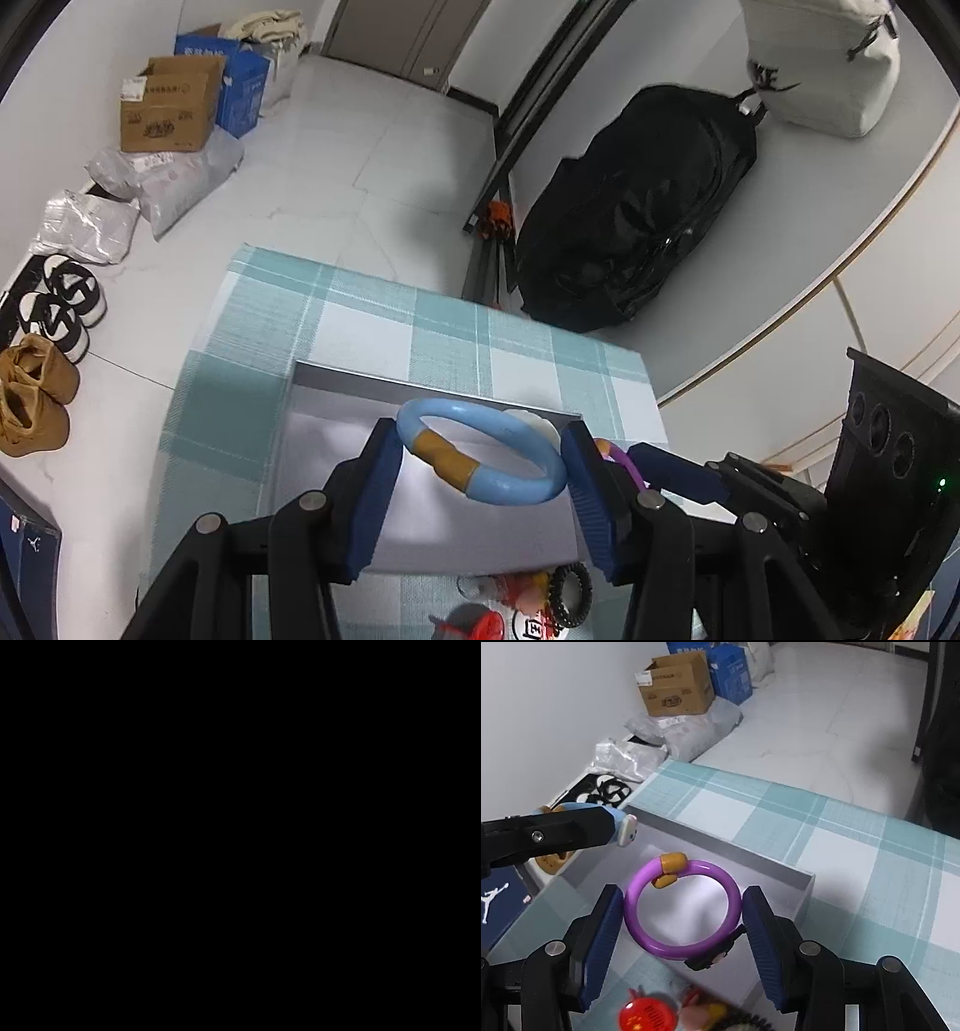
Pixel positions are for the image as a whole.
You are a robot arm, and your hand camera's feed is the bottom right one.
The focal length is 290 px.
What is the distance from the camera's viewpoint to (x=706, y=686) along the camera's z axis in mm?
1042

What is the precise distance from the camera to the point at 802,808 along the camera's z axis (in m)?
0.302

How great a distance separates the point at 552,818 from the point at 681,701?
107.5 centimetres

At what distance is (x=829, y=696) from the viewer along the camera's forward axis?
126.2cm

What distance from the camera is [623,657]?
0.972m

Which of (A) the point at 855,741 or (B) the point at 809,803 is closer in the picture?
(B) the point at 809,803

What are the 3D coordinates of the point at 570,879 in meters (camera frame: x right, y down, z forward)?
(-0.130, 0.040, 0.226)

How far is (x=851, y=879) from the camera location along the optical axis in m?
0.238

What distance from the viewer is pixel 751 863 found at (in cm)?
21.3

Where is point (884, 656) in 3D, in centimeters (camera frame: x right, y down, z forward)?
(125.5, -126.1, 154.6)

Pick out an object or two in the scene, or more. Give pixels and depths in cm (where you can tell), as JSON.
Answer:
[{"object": "red badge", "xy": [647, 1017], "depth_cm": 17.5}, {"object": "purple bracelet", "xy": [726, 935]}]

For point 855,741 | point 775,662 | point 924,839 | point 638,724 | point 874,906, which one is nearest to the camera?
point 874,906

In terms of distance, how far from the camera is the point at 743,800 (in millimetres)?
324

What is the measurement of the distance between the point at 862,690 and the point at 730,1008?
1583 mm

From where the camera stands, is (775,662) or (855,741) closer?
(855,741)

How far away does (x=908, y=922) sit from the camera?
0.651ft

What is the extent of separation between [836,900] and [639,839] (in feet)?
0.653

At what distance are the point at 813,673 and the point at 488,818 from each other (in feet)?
5.913
